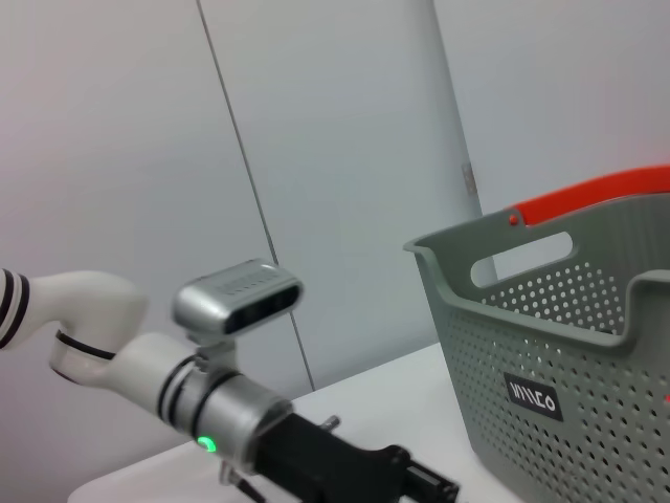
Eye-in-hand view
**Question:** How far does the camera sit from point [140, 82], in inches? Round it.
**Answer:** 30 inches

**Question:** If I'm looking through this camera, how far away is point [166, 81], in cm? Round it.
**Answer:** 77 centimetres

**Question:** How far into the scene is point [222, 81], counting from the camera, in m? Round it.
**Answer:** 0.79 metres

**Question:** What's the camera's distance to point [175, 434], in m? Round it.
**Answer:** 0.80 metres

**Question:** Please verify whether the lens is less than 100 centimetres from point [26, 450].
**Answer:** Yes

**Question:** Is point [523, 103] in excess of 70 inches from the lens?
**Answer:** No

